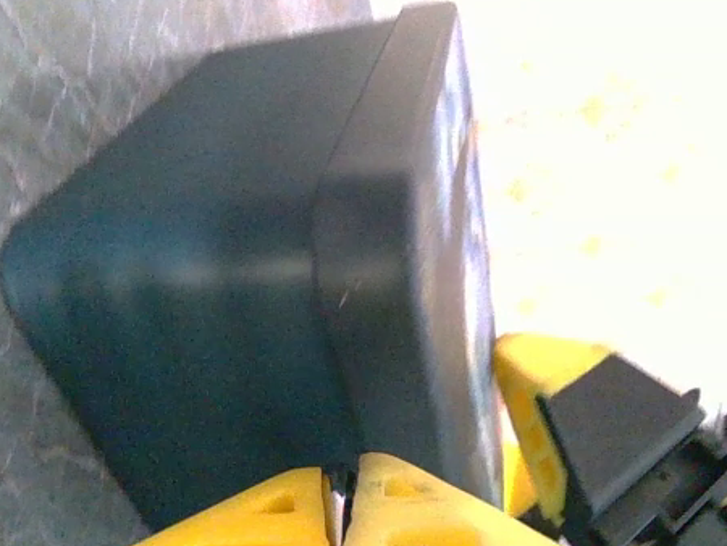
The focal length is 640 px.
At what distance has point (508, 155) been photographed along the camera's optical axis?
0.541 m

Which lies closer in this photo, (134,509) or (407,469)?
(407,469)

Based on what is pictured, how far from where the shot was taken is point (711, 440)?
0.699 feet

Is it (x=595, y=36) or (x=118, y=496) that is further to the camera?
(x=595, y=36)

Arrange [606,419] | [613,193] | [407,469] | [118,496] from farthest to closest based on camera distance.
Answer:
1. [613,193]
2. [606,419]
3. [118,496]
4. [407,469]

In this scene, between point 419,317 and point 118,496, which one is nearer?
point 419,317

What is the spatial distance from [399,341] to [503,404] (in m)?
0.152

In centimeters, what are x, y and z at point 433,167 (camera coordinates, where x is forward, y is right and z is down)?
(9.9, 1.1, -1.6)

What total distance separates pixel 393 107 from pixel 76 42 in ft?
0.243

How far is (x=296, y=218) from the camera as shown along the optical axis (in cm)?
9.0

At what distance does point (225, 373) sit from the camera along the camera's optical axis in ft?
0.340

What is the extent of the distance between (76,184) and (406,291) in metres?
0.073

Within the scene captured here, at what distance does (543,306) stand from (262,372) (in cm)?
58.8

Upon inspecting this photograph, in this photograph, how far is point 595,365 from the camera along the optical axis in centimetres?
21.4

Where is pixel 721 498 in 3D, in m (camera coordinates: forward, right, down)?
(0.202, 0.111, 0.070)

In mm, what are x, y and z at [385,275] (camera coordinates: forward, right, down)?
(87, 3, 0)

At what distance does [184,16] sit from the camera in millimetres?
178

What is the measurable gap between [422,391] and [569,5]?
43.2 centimetres

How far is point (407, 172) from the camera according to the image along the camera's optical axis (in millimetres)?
90

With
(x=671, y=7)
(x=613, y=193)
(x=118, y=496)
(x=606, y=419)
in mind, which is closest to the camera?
(x=118, y=496)

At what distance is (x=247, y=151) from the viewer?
11.1 cm

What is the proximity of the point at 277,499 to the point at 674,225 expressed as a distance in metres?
0.568

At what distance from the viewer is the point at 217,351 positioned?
3.98 inches
